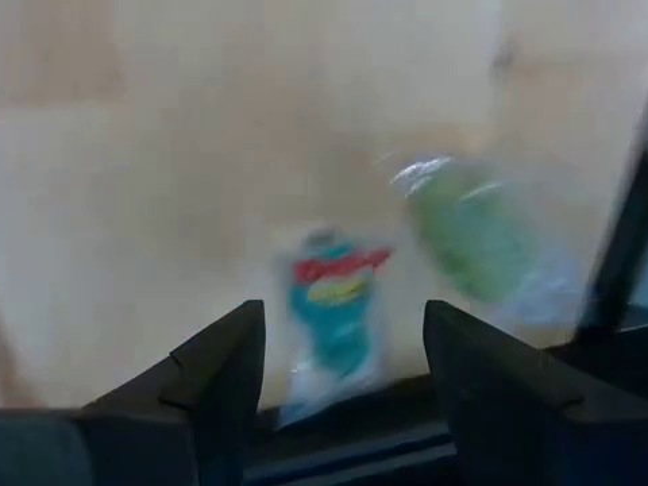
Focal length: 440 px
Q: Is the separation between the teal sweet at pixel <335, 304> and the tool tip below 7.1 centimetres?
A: Yes
